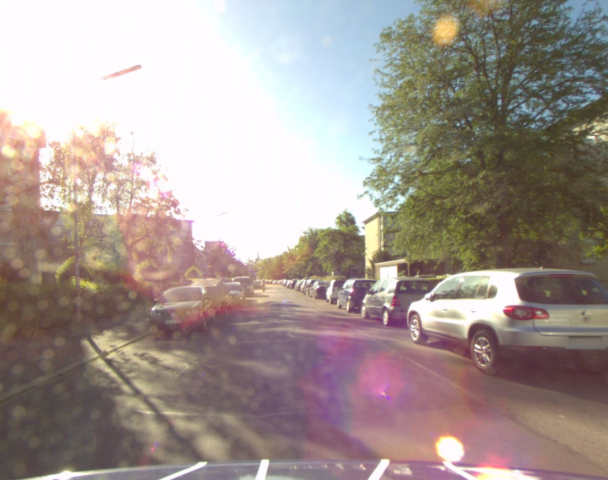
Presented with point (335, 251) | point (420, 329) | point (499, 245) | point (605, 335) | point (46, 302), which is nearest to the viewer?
point (605, 335)

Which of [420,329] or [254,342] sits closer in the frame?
[420,329]

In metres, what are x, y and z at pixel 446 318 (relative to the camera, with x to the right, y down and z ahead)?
(2.62, 1.50, 6.87)

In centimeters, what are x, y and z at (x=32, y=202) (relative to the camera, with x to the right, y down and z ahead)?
(-944, -131, 1157)

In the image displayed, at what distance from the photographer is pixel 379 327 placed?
460 inches

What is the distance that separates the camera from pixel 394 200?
20.0 meters

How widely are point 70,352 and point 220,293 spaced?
8.01 meters

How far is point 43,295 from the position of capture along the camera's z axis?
9616 mm

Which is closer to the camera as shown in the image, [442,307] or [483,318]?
[483,318]

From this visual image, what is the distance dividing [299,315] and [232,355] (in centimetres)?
820

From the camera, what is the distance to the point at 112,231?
94.0 feet

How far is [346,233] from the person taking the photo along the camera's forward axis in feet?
197

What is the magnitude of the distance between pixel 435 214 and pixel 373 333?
13.6 meters

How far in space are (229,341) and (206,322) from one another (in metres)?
2.11

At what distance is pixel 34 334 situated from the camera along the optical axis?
9103mm

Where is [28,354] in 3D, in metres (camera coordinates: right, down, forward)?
(-6.44, 2.64, 7.35)

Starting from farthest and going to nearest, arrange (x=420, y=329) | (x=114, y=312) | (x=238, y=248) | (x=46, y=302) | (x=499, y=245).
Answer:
(x=238, y=248), (x=499, y=245), (x=114, y=312), (x=46, y=302), (x=420, y=329)

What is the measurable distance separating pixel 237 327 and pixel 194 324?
2.41m

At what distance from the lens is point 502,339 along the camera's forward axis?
524 cm

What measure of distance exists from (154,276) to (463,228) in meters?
20.0

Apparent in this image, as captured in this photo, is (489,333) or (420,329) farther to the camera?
(420,329)

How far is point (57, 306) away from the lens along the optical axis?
399 inches

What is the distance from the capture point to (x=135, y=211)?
101ft
